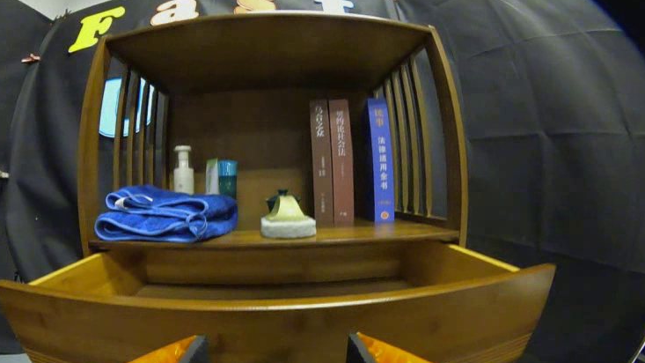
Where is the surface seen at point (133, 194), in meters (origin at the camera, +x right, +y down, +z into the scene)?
(-0.276, 0.012, 0.359)

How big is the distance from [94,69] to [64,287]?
0.368 m

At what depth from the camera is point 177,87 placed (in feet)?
1.975

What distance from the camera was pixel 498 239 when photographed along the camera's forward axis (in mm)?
807

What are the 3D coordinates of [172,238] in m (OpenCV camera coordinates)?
(-0.186, 0.077, 0.317)

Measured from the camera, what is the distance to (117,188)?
15.59 inches

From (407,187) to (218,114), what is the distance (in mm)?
488

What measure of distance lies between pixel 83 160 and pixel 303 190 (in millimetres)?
488

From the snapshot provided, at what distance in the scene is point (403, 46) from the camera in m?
0.470

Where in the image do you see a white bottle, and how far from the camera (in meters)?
(183, 170), 0.543 meters

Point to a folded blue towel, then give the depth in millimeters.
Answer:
[167, 213], 327 millimeters

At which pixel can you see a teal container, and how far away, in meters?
(226,178), 0.558 meters

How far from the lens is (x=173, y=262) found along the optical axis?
42.2cm

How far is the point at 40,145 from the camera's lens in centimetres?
79.7

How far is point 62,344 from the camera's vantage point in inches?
4.69

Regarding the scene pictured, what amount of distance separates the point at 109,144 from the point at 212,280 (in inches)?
32.92

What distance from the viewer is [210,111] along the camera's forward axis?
0.676 meters

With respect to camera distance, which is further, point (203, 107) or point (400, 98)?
point (203, 107)

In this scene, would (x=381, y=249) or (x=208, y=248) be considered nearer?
(x=208, y=248)

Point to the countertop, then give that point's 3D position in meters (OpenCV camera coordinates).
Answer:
[344,234], at (0.031, 0.081, 0.381)

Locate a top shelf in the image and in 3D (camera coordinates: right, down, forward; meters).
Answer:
(265, 40), at (-0.088, -0.289, 0.446)

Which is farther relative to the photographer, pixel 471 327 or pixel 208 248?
pixel 208 248
